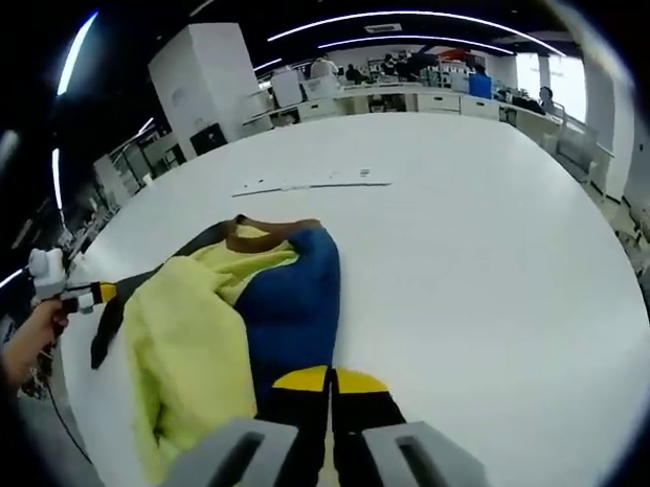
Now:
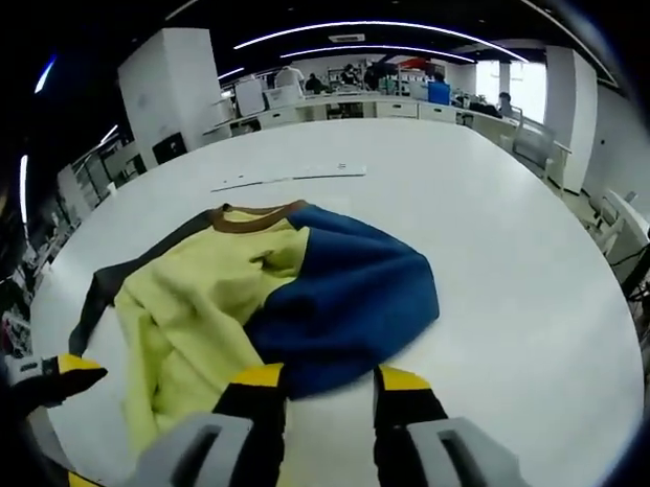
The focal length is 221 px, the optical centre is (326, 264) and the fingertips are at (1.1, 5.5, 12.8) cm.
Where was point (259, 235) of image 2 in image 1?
[261, 256]
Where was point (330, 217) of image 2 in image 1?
[328, 242]
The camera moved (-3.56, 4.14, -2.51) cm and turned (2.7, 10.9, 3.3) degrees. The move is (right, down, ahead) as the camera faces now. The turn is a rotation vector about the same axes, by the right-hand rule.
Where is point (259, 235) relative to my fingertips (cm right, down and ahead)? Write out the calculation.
In image 1: (261, 256)
Lens distortion: small
With the camera's turn undone = (261, 256) rotated by (-2.7, -10.9, -3.3) degrees = (212, 272)
Parallax in x = 212 - 259 = -47 px
Pixels from centre = 212 - 326 = -114 px
Depth = (focal length * move right - pixels from centre * move ahead) / parallax = (221 * (-3.56) - (-114) * (-2.51)) / (-47) = (-786.76 - 286.14) / (-47) = -1072.9 / (-47) = 22.8 cm
Right of the camera: about -7.3 cm
Down from the camera: about -3.1 cm
Offset = (right, down, depth) - fingertips = (-7.3, -3.1, 22.8) - (1.1, 5.5, 12.8) = (-8.4, -8.6, 10.0) cm
Is that point where the fingertips would close? no
